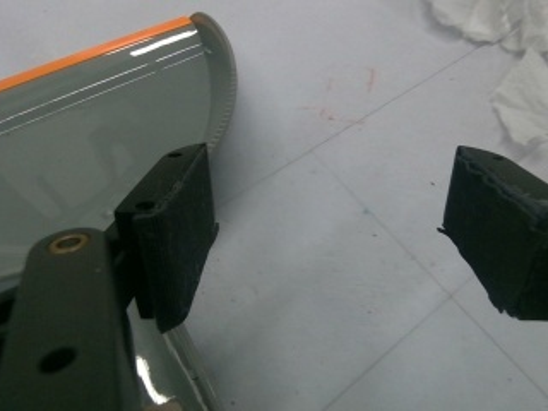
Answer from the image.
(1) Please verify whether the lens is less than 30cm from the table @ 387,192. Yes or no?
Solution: yes
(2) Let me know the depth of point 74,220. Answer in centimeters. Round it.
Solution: That's 18cm.
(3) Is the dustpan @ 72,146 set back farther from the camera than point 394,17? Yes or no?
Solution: no
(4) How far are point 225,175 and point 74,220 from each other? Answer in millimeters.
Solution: Roughly 71mm.
